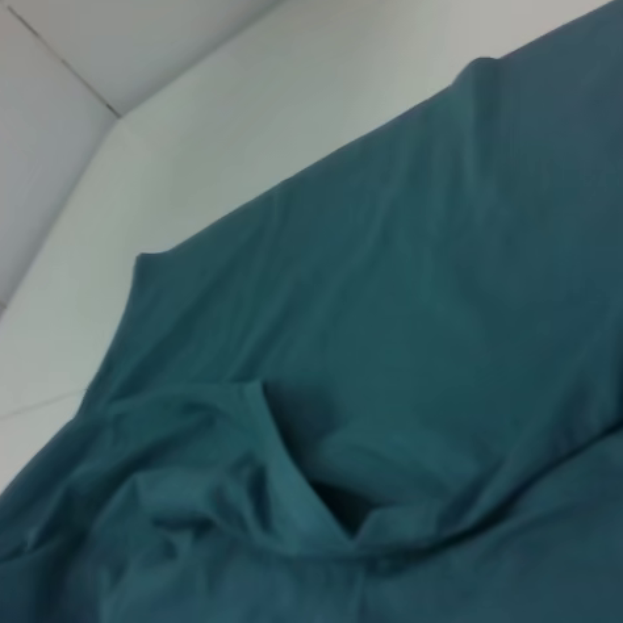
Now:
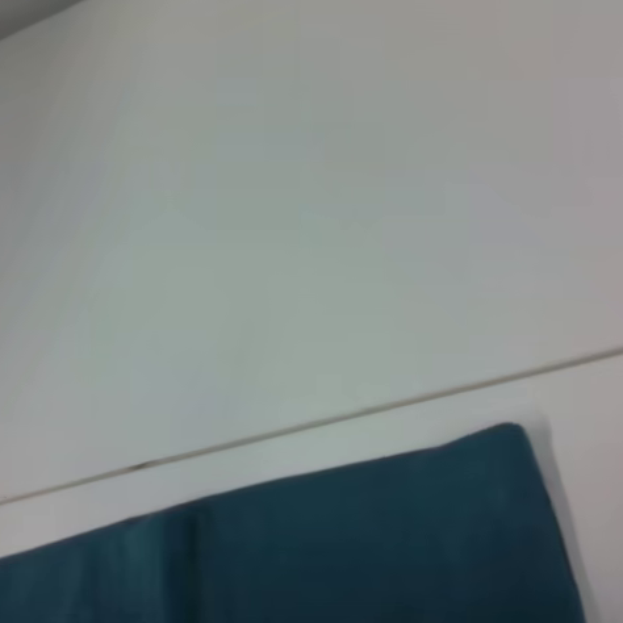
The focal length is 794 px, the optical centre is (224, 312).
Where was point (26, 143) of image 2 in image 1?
[363, 38]
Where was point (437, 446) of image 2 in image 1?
out of view
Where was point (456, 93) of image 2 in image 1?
out of view
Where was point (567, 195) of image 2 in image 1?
out of view
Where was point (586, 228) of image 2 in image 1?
out of view
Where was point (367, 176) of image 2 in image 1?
out of view
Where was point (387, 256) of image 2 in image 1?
out of view
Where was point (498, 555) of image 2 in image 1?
out of view
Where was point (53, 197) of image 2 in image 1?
[384, 75]
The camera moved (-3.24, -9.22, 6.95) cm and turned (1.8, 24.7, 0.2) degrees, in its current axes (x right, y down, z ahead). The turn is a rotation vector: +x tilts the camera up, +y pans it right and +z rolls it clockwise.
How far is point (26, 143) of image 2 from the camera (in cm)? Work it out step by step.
Same point in image 1: (363, 38)
Lens distortion: small
Corrected for the turn = (363, 38) rotated by (-1.8, -24.7, -0.2) degrees = (14, 61)
Shift in y = 61 - 143 = -82 px
Pixels from centre = 61 - 312 = -251 px
Depth = (focal length · move down - pixels from centre · move ahead) / shift = (794 · (-9.22) - (-251) · 6.95) / (-82) = (-7320.68 - (-1744.45)) / (-82) = -5576.23 / (-82) = 68.0 cm
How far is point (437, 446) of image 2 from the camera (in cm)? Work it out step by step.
Same point in image 1: out of view, so can't triangulate
Depth by eye ≈ 33.7 cm
